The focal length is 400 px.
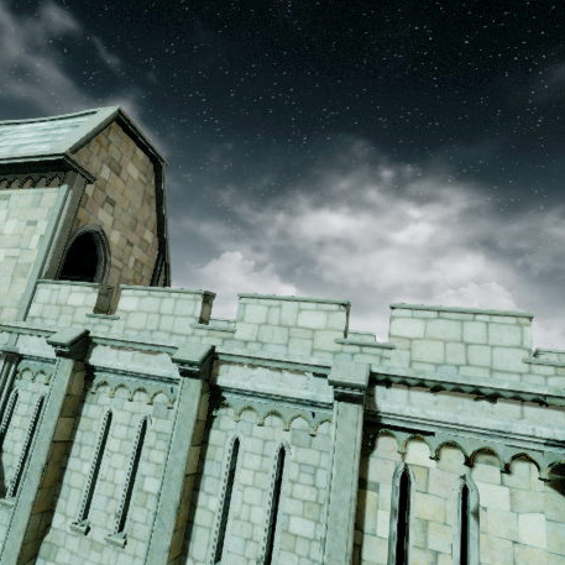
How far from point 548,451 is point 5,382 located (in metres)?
11.9

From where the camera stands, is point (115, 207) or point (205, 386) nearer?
point (205, 386)

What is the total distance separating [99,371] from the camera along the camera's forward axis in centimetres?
926

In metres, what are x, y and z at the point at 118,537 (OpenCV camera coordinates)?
(-3.43, 5.29, 7.92)

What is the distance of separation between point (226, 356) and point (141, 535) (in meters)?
4.00

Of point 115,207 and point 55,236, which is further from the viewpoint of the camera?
point 115,207

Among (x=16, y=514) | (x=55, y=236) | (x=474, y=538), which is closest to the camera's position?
(x=474, y=538)

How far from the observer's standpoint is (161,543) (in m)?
7.18

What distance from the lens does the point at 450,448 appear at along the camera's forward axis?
23.4ft

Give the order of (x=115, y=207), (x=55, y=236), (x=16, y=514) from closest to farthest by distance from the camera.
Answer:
(x=16, y=514), (x=55, y=236), (x=115, y=207)

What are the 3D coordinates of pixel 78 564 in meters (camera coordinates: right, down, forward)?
(-4.29, 5.92, 7.93)

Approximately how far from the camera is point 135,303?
9460 millimetres

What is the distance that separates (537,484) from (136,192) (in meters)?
14.4

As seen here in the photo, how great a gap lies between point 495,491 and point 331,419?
9.22ft

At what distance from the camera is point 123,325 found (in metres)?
9.33

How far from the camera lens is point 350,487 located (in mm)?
6763

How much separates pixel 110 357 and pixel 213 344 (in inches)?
105

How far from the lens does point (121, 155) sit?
550 inches

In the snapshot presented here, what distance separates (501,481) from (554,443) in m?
1.03

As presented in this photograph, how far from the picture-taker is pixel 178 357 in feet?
25.8

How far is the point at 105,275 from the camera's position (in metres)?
13.4

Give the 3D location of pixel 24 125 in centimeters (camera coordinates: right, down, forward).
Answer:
(-977, -590, 1420)

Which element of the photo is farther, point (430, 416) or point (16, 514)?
point (16, 514)
